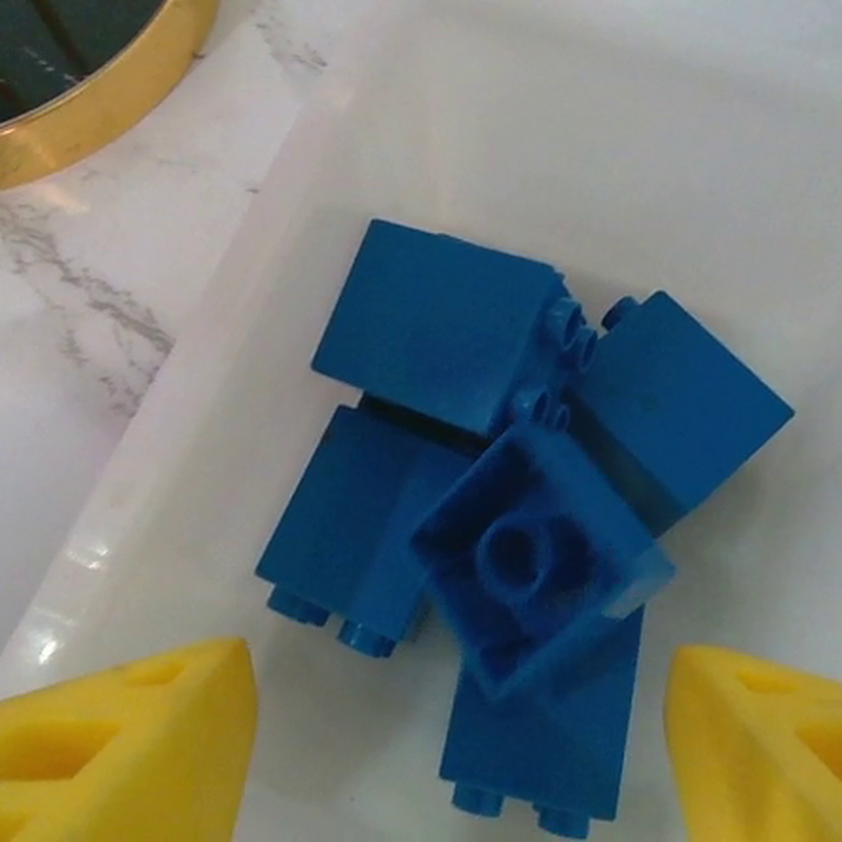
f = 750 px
Q1. If the blue brick near x=670, y=410 were dragged vertically to the bottom of the photo, would the bottom-left quarter contain it?
A) yes
B) no
A1. B) no

Q2. Suppose the picture is mirrored left-to-right. Is the blue lego near x=467, y=334 then to the left or right of the blue brick near x=670, y=410?
A) left
B) right
A2. B) right

